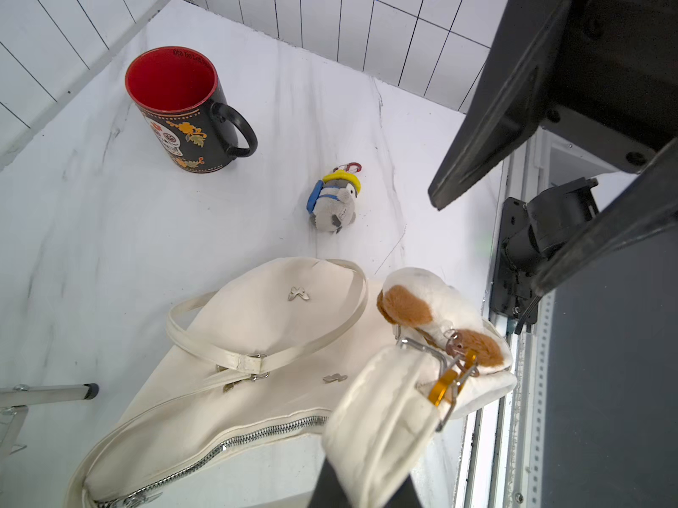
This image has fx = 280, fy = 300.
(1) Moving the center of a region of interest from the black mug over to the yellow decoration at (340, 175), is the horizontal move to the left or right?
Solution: right
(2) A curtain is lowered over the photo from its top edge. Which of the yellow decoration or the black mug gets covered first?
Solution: the black mug
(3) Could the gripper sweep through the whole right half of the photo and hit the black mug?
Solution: no
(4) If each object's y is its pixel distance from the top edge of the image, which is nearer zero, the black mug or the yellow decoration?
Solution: the black mug
